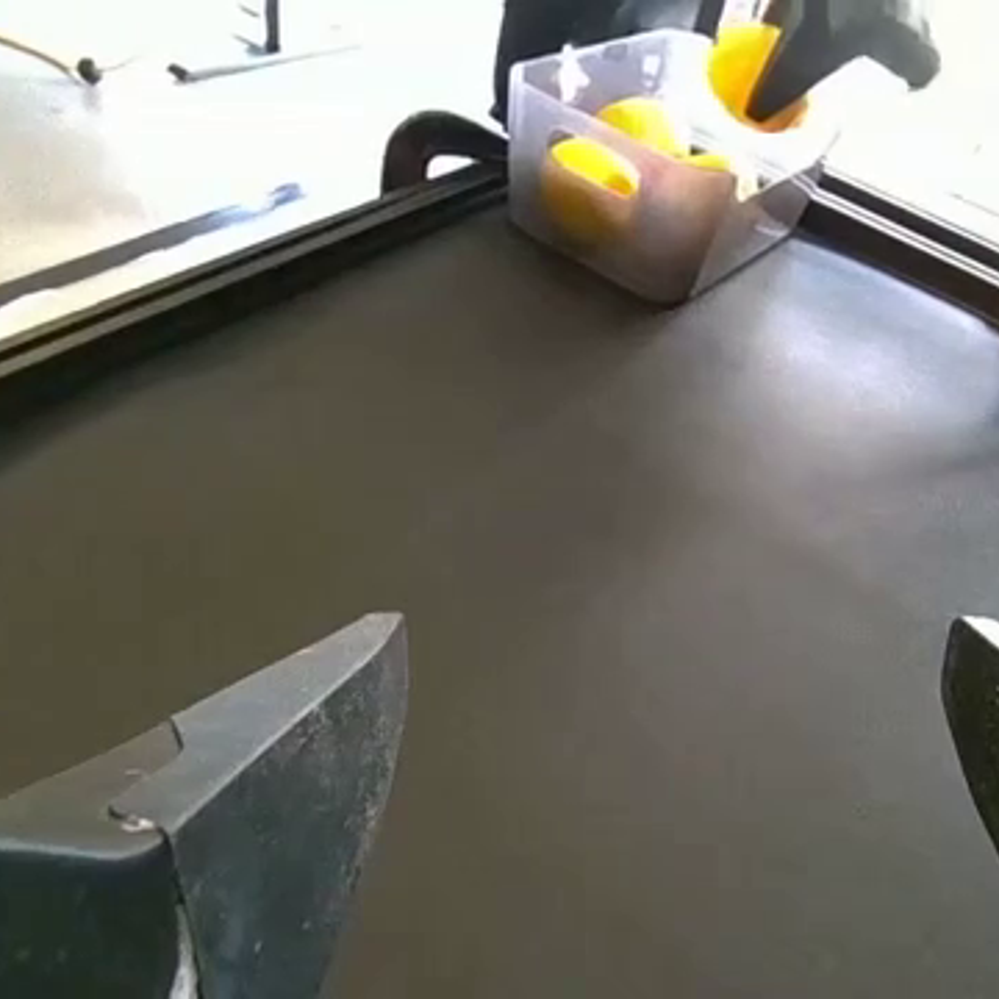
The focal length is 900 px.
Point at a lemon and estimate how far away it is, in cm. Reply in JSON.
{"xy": [589, 176], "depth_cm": 46.6}
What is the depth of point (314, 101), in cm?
269.4
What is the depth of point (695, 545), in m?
0.36
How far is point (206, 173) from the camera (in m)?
2.26
